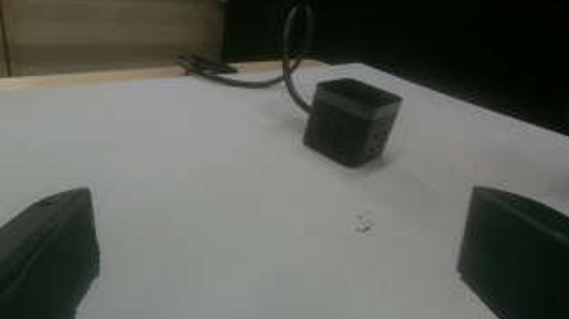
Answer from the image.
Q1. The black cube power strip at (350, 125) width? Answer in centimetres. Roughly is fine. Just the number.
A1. 7

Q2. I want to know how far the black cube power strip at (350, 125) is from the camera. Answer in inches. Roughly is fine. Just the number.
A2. 13

